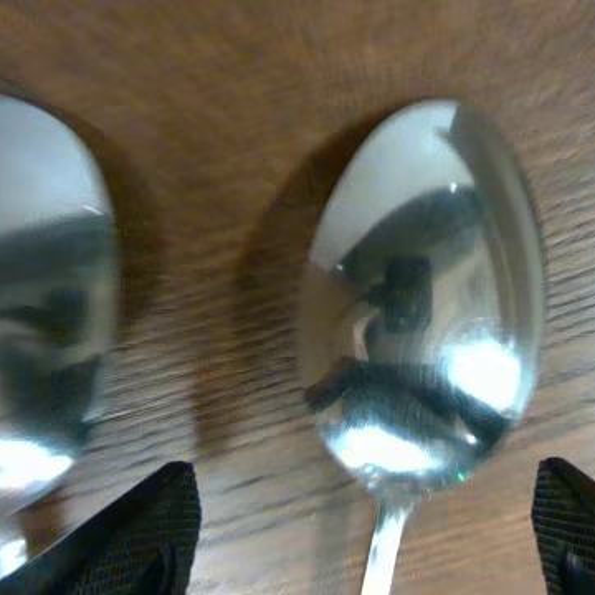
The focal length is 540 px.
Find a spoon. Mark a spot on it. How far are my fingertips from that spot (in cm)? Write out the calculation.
Where the fingertips would meet: pixel (365, 488), depth ≈ 9.5 cm
Spoon: pixel (422, 299), depth ≈ 9.0 cm
Forward = object depth − fingertip depth = 9.0 − 9.5 = -0.5 cm
Right of the fingertips ≈ 1.0 cm
Down from the fingertips ≈ -3.4 cm
Total distance = √(forward² + right² + down²) = √((-0.5)² + 1.0² + (-3.4)²) = 3.6 cm
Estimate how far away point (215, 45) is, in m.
0.086
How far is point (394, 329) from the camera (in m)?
0.091
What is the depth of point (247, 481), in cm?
10.9
